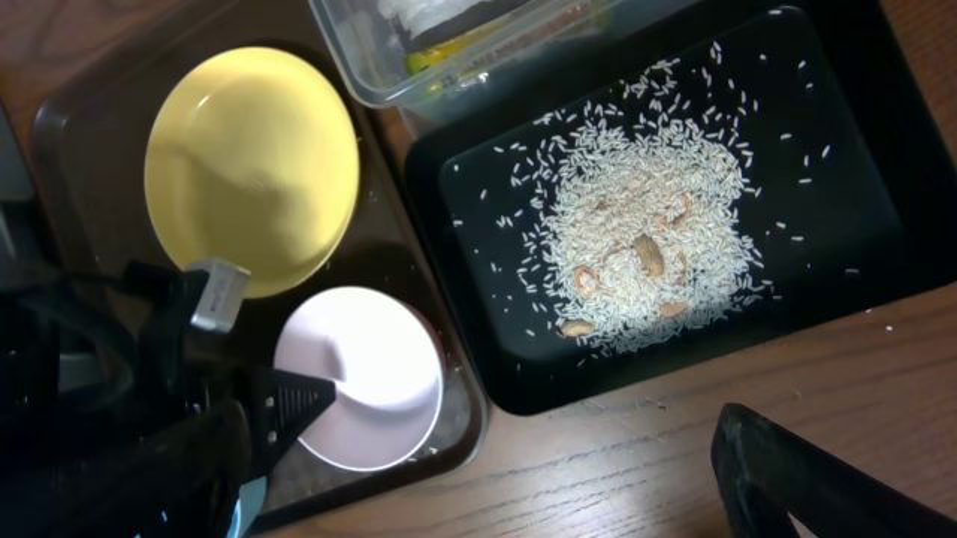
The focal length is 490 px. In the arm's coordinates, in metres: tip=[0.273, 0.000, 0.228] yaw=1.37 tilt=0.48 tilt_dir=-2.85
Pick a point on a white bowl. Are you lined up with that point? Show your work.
White bowl: pixel (356, 341)
Where the gripper would land: (561, 317)
Offset right in the picture ≈ -0.147 m
Offset up in the picture ≈ -0.022 m
Picture right, in the arm's axes = (cos(yaw), sin(yaw)) = (cos(1.37), sin(1.37)) = (0.199, 0.980)
Picture up, in the arm's axes = (-sin(yaw), cos(yaw)) = (-0.980, 0.199)
Move = offset right × picture right + offset up × picture up = -0.147 × (0.199, 0.980) + (-0.022) × (-0.980, 0.199) = (-0.008, -0.148) m
New position = tip + move = (0.273, 0.000) + (-0.008, -0.148) = (0.265, -0.148) m
Distance to move = √((-0.008)² + (-0.148)²) = 0.148 m
Lined up (within 0.02 m)? 0.148 ≥ 0.02, so no
